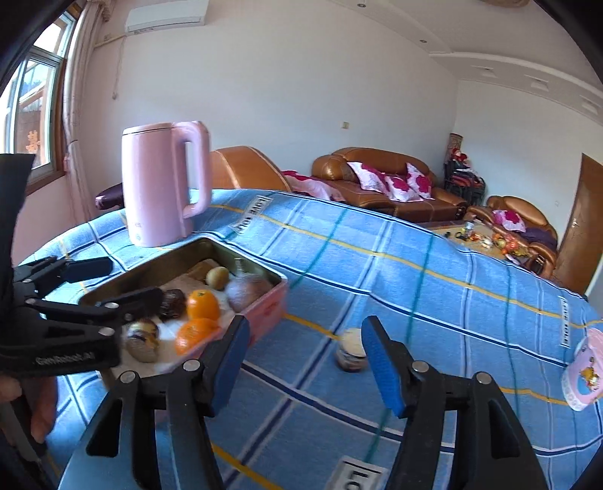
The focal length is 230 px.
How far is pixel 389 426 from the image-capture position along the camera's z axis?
144mm

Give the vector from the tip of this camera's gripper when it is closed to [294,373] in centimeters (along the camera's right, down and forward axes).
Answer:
(-1.0, 6.5, 5.9)

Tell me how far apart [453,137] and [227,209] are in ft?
14.960

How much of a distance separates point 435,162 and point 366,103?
1.797m

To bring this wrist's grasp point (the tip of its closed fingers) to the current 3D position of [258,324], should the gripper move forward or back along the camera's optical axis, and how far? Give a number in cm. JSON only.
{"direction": "forward", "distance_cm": 7.7}

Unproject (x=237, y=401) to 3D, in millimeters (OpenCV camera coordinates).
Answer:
(-54, 116, 157)

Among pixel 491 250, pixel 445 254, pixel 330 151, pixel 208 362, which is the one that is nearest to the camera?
pixel 208 362

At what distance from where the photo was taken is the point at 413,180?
8.458ft

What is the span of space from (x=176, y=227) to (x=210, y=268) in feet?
0.459

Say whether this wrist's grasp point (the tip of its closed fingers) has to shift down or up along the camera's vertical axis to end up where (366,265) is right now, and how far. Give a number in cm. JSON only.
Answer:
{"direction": "up", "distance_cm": 2.8}

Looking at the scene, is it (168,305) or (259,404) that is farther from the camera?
(168,305)

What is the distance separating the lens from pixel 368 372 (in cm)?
19.4

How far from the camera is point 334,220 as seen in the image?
0.385 metres

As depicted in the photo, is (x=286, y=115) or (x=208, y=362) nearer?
(x=208, y=362)

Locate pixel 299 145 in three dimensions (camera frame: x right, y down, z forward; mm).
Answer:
(-48, -1241, 2308)

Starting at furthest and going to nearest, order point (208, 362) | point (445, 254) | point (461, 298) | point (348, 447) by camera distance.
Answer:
point (445, 254) → point (461, 298) → point (348, 447) → point (208, 362)

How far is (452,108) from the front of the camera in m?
2.924

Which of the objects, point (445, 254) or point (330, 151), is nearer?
point (445, 254)

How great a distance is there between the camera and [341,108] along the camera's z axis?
2265 millimetres

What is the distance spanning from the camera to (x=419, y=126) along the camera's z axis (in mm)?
2842

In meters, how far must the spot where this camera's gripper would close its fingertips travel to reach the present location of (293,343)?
0.102

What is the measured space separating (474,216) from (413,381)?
3.356 metres

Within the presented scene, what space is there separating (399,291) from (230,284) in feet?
0.694

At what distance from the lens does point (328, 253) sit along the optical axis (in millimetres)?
351

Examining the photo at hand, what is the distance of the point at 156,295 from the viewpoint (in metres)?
0.132

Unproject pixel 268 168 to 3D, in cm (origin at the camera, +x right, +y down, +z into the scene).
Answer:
(-18.9, -47.9, 114.0)

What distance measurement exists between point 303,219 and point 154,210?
0.263m
